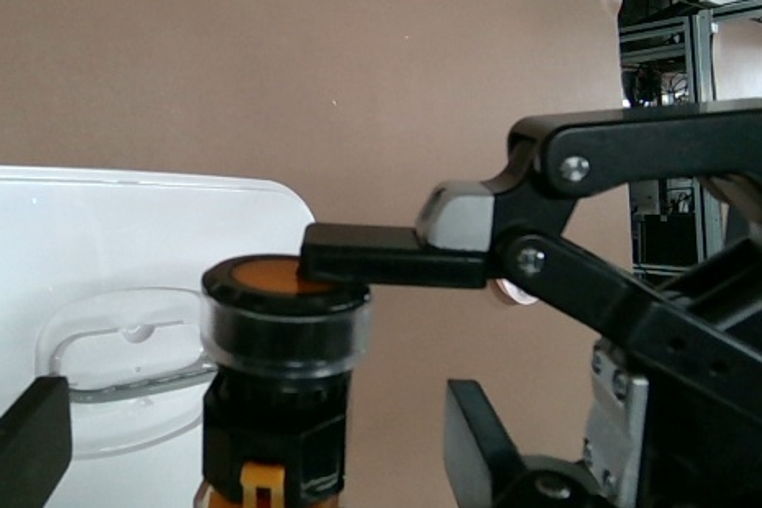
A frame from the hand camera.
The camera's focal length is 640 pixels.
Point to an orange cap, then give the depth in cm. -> (274,277), 14.4 centimeters
